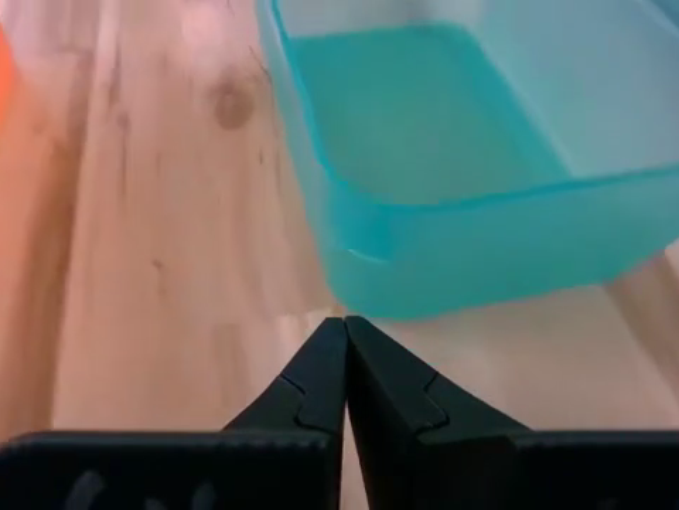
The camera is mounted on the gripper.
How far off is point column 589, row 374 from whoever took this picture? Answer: 145 mm
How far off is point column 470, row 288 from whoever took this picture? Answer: 144 mm
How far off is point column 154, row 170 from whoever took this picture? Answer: 181 mm
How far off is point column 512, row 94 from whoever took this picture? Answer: 222 mm
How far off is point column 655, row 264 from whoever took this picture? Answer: 171 mm
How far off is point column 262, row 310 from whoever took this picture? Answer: 149 mm
